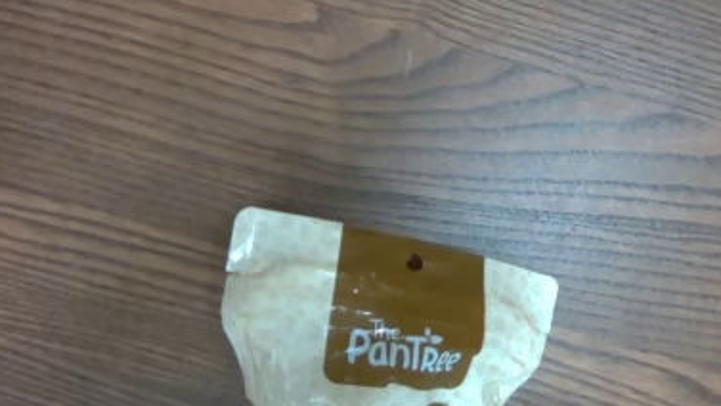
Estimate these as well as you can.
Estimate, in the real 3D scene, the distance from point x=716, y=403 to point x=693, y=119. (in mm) My estimate is 143 mm.
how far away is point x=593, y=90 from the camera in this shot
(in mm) Its depth is about 297 mm.
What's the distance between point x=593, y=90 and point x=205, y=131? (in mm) About 188 mm apart.
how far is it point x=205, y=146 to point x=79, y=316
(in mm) My estimate is 101 mm.
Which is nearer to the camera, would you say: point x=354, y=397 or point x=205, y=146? That would be point x=354, y=397.
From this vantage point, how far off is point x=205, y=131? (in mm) It's about 308 mm away.
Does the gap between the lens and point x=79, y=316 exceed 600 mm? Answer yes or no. no
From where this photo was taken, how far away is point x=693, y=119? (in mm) About 293 mm from the camera.
